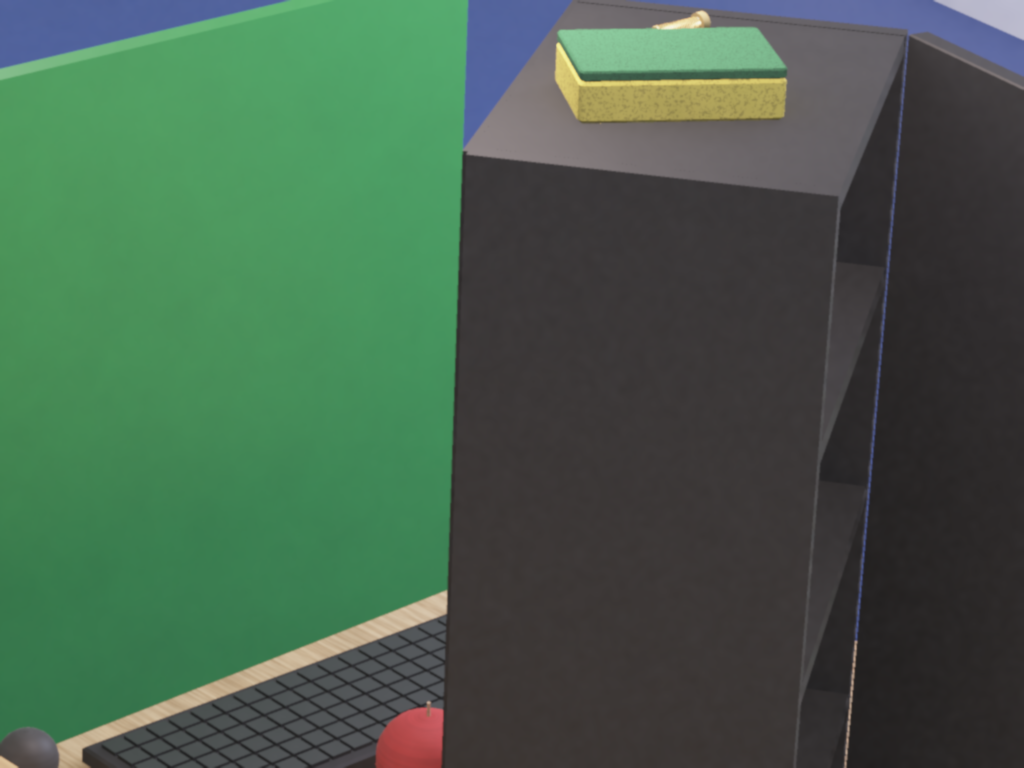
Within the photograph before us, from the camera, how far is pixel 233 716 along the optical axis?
2.459 m

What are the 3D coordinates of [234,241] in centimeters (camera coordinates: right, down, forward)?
(-21.1, -10.9, 269.2)

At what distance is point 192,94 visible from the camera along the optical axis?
261.5cm

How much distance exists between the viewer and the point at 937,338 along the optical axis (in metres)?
2.087

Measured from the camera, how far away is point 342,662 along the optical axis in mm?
2538

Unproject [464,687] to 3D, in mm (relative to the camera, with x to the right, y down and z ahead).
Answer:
(-26, 168, 1959)

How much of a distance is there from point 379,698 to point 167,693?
13.91 inches

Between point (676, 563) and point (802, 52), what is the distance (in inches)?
12.58

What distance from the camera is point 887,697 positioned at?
7.212 ft

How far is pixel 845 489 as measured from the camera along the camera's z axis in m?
2.165

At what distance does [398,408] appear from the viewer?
2.880 metres

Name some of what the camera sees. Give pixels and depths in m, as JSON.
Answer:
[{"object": "keyboard", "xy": [296, 712], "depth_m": 2.468}]

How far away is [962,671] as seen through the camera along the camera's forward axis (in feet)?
6.967

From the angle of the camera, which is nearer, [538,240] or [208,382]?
[538,240]

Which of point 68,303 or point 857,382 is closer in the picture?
point 857,382

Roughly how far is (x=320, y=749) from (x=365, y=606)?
1.671 feet

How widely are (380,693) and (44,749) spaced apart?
257 millimetres

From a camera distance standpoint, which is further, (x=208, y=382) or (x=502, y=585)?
(x=208, y=382)
